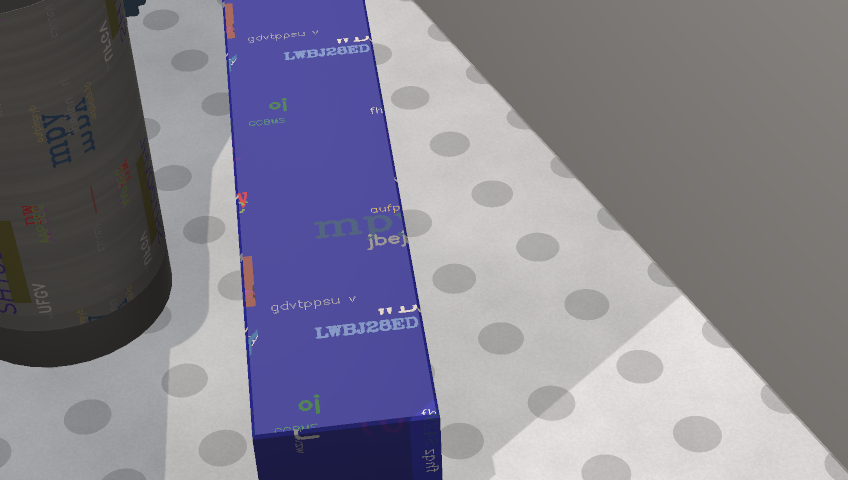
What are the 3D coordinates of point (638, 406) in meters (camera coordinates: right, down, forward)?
(0.060, 0.047, 0.477)

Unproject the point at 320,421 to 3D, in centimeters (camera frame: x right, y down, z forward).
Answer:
(-2.6, 4.5, 42.3)

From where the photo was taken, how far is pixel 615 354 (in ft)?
1.614

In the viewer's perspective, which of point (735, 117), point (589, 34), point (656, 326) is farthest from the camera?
point (589, 34)

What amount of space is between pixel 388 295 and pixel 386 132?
0.231ft

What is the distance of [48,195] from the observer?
0.455m

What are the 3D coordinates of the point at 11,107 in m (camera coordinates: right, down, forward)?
(-0.105, -0.034, 0.434)

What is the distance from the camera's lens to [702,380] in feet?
1.586

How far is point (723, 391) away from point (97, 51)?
0.642 feet

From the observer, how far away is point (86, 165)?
0.455 m

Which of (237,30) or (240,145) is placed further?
(237,30)

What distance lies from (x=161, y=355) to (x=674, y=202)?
1.938 ft

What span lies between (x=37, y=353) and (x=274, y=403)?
0.098 meters

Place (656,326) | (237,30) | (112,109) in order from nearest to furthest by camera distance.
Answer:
(112,109), (656,326), (237,30)

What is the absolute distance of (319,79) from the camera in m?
0.529

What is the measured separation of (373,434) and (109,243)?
0.103 m

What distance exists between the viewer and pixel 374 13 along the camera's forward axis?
24.61 inches

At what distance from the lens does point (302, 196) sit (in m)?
0.488

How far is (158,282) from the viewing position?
1.657ft

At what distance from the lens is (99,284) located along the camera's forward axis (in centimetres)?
48.2

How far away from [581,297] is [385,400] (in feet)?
0.337

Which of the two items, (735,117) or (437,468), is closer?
(437,468)
